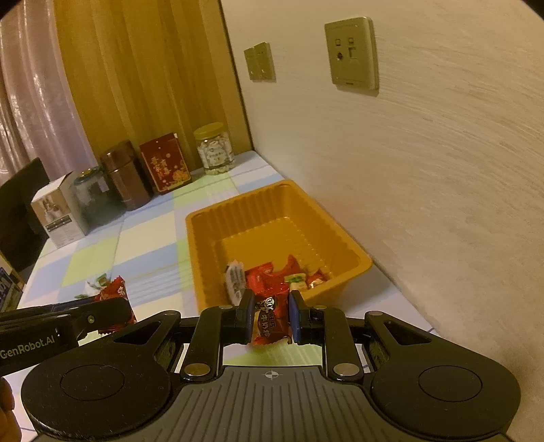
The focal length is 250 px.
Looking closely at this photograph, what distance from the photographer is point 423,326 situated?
0.27 m

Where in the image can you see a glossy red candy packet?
[272, 321]

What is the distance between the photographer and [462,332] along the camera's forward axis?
0.21m

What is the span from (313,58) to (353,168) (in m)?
0.17

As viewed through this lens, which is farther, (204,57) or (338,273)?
(204,57)

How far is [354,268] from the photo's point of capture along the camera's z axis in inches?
11.30

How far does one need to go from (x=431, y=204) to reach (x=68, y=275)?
0.76 meters

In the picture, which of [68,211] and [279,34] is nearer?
[279,34]

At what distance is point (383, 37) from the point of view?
173 millimetres

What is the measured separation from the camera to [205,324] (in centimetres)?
8.0

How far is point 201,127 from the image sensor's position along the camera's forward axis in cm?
70.3

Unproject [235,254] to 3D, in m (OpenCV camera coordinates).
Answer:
(-0.064, 0.034, 0.449)

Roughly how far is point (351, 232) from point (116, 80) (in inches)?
29.59

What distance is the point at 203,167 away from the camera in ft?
2.63

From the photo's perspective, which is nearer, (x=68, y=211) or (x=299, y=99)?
(x=299, y=99)

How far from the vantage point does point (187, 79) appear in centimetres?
62.8

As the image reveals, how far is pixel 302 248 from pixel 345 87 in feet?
0.86

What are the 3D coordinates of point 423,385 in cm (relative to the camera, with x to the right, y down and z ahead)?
(3.7, 3.6, 4.6)
